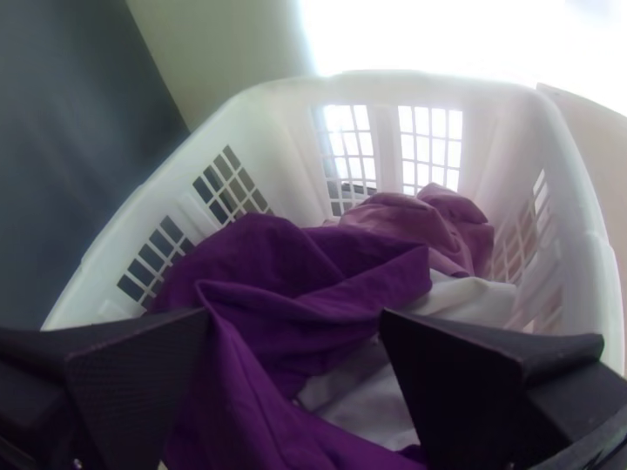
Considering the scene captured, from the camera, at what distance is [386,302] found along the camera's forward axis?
8.81 inches

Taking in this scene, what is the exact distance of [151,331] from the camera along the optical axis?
6.5cm

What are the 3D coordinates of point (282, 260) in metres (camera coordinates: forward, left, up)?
(0.269, 0.028, -0.023)

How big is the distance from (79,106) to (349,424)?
0.88 meters

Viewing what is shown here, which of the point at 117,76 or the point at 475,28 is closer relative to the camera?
the point at 475,28

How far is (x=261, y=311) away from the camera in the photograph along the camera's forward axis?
0.19m

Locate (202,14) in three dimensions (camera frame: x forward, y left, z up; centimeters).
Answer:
(54.2, 25.5, 53.4)

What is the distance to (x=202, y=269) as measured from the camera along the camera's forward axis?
0.25 meters

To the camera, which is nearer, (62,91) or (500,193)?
(500,193)

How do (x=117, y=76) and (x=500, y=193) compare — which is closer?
(x=500, y=193)

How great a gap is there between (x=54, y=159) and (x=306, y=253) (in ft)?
2.42

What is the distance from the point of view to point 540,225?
219 millimetres

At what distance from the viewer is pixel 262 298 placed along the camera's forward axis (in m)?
0.19

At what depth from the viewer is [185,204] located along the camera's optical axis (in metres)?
0.32

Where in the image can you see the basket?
(585, 192)

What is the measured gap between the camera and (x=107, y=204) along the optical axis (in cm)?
71.4

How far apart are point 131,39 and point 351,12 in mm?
651

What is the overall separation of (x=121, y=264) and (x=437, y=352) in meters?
0.29
